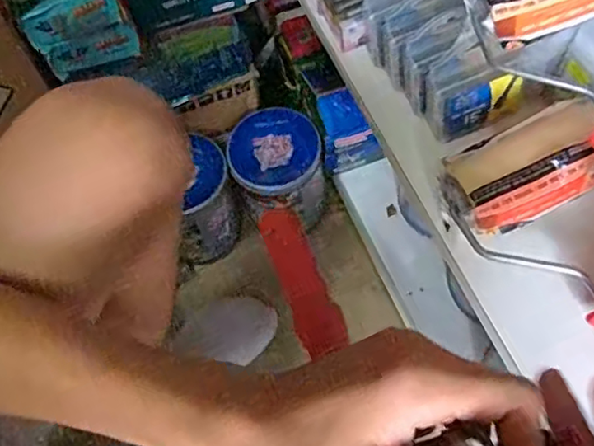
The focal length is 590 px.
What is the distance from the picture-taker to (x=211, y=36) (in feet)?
2.082

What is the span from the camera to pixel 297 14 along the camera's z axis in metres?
0.839

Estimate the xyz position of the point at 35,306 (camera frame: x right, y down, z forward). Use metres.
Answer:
(-0.141, 0.044, 0.317)

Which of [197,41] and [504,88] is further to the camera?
[197,41]

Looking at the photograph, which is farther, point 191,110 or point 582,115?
point 191,110

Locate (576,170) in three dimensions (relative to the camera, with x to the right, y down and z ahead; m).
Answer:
(0.182, -0.035, 0.386)

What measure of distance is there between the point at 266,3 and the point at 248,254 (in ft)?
1.221

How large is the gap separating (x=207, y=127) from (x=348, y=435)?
0.572 meters

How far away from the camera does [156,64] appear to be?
638 mm

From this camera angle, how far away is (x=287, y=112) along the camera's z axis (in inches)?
29.07

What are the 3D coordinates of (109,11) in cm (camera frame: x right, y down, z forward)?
(-17.7, -20.0, 53.3)

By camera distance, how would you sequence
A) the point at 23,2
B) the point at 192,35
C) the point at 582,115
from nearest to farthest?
1. the point at 582,115
2. the point at 23,2
3. the point at 192,35

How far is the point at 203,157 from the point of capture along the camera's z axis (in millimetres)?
715

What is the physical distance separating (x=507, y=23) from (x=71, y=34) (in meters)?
0.393

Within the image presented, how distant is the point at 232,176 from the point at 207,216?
0.214ft

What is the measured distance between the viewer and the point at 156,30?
0.599 m

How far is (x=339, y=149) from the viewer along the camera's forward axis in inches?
29.04

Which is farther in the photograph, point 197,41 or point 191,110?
point 191,110

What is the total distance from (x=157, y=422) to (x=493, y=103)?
0.328 metres

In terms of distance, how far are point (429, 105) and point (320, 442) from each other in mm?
289

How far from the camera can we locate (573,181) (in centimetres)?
39.1

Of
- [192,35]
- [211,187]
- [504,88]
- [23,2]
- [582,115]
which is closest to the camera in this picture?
[582,115]

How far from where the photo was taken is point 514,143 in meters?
0.401
